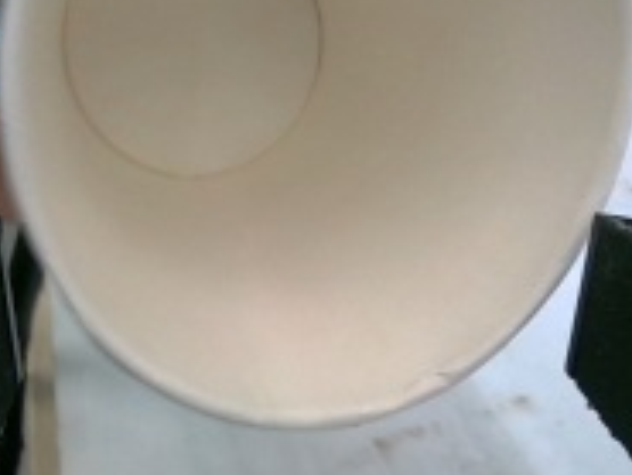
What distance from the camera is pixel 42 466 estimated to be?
1.065 ft

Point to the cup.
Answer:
(316, 148)

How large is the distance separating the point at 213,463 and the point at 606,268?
0.815 feet

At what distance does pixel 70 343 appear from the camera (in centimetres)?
40.4

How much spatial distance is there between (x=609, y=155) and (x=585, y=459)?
0.210m

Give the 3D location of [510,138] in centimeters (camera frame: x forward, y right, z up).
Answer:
(15.6, 3.8, 2.0)

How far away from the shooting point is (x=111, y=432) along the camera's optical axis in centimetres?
34.1

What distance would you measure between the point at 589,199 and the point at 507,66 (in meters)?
0.033

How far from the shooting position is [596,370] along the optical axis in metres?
0.113

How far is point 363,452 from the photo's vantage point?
1.058 ft

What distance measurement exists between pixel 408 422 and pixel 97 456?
0.143 metres

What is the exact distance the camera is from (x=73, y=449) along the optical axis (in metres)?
0.333

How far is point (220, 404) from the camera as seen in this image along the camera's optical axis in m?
0.127

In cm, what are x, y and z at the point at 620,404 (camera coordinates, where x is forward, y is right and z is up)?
(10.6, 4.2, -2.3)

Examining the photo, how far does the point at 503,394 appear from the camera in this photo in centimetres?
34.9
